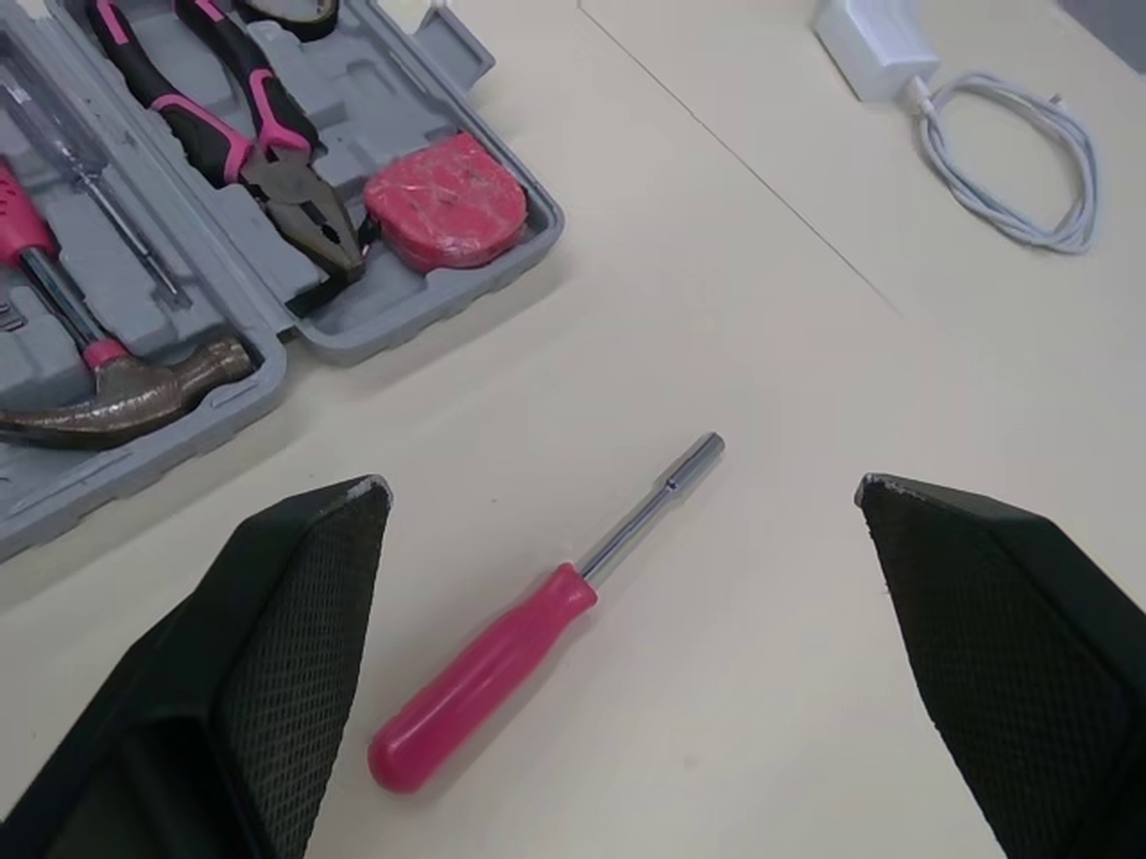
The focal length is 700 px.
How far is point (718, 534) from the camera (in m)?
0.274
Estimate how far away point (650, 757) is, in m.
0.233
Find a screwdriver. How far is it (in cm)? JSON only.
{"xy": [498, 661], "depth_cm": 21.4}
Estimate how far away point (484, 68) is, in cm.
29.3
